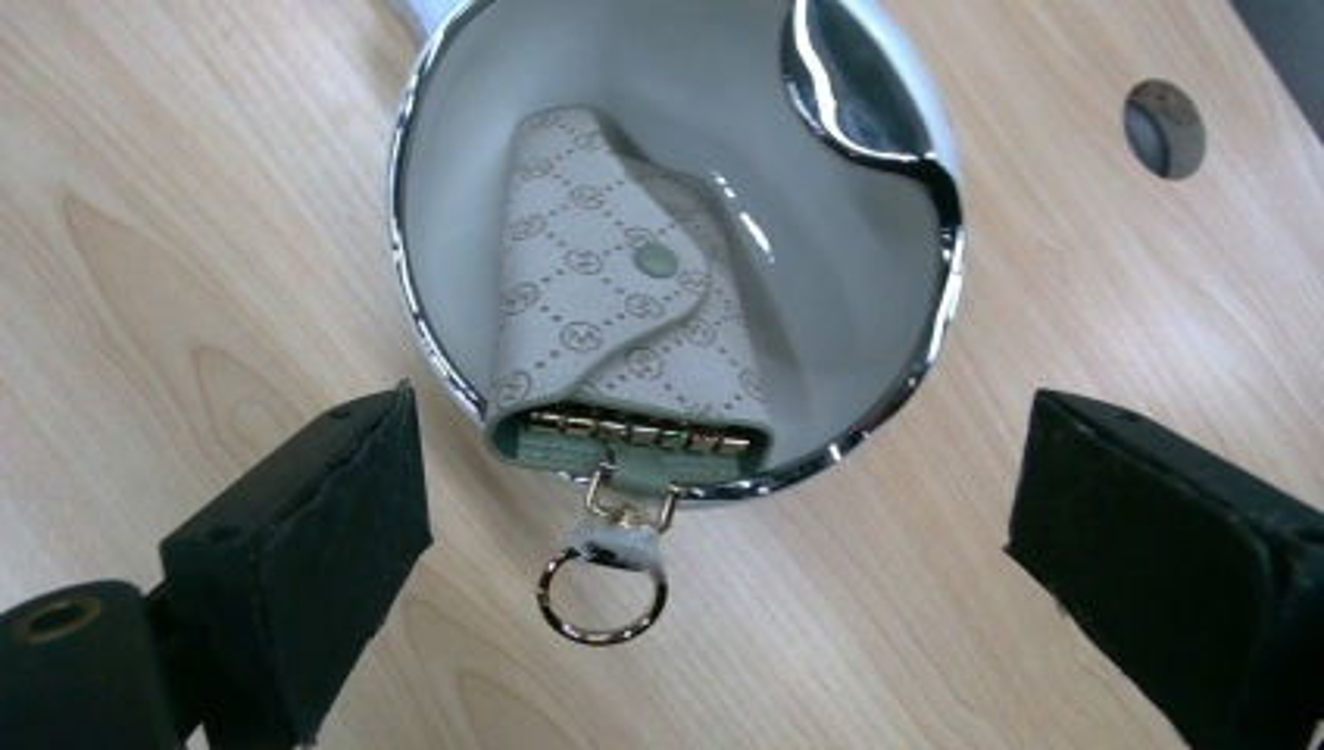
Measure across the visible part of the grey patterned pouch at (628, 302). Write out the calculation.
Actual span ≈ 5.7 cm
Opposite edges: (503, 291), (742, 313)
Apparent span = √((742 - 503)² + (313 - 291)²) = 240 px
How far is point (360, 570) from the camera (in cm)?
7.6
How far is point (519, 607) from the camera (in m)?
0.21
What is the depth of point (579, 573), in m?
0.22
